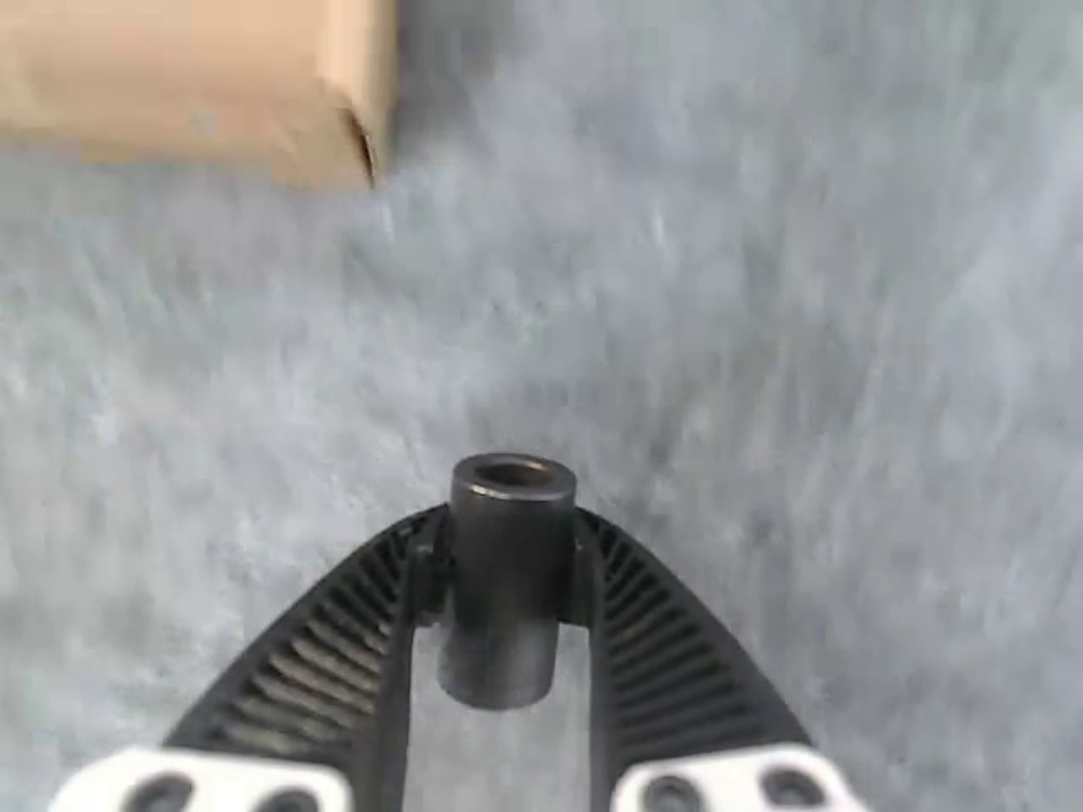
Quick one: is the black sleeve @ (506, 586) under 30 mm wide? Yes
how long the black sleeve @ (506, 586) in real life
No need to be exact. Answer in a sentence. My estimate is 39 mm.
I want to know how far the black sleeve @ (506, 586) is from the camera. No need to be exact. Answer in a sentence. Its depth is about 112 mm.
